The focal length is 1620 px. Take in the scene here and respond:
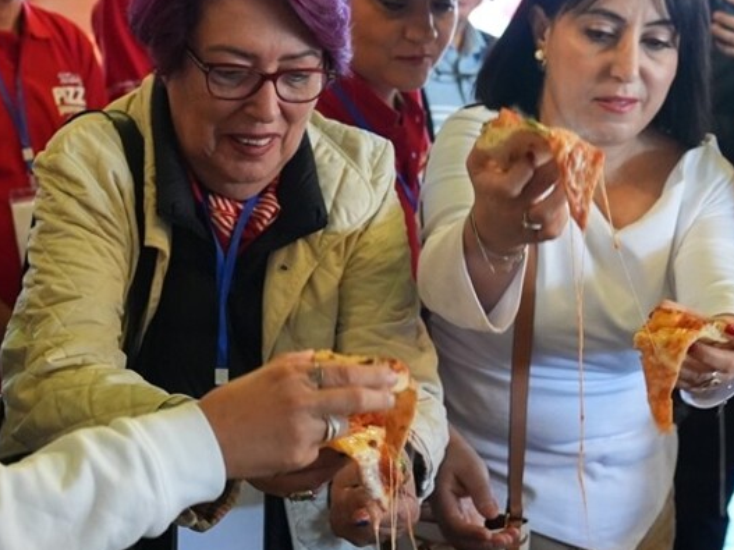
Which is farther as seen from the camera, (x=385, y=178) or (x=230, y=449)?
(x=385, y=178)

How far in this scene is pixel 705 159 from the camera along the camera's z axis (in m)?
2.22

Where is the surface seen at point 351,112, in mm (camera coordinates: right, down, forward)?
(-24, -256, 2560)

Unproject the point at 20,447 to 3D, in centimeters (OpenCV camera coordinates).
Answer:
(-40, 20, 184)

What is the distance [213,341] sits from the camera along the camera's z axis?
1.95 m

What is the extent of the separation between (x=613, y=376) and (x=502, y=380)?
0.49 feet

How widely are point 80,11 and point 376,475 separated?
6.15m

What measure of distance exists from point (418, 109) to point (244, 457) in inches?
59.6

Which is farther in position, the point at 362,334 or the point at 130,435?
the point at 362,334

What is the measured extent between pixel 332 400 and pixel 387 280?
2.20ft

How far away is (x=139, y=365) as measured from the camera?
194cm

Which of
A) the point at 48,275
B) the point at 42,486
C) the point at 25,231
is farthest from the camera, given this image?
the point at 25,231

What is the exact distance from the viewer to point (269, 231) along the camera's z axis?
197 centimetres

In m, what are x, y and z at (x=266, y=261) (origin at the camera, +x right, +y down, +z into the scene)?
(-0.12, -0.02, 1.98)

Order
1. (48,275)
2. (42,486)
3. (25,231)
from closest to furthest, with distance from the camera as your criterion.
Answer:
(42,486) → (48,275) → (25,231)

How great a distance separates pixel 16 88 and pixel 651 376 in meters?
1.51

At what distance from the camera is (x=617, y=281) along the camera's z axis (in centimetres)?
211

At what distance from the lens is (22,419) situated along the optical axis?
181 centimetres

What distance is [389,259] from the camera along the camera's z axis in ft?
6.70

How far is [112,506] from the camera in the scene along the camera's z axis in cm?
126

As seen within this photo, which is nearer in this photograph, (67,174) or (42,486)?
(42,486)

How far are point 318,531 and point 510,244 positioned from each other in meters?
0.42

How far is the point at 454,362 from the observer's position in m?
2.16
